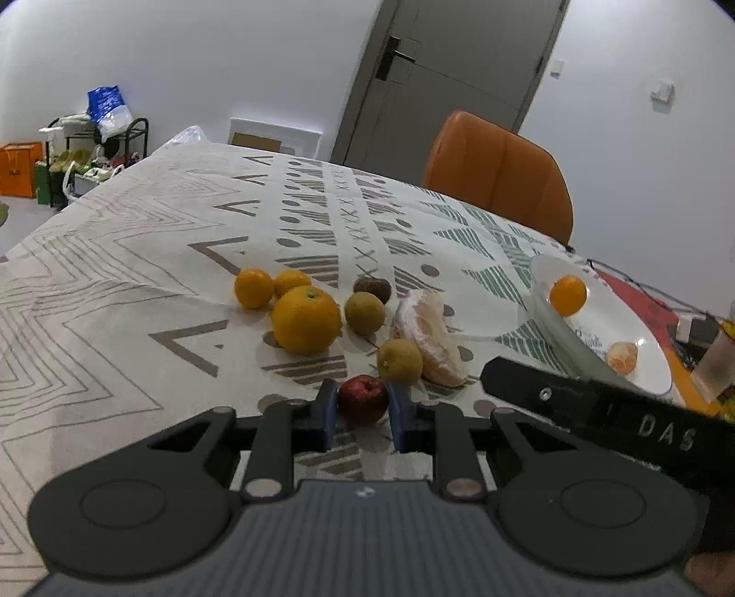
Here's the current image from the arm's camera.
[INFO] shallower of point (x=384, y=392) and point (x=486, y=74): point (x=384, y=392)
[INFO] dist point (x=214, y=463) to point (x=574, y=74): 1807 millimeters
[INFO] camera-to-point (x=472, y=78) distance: 1351 millimeters
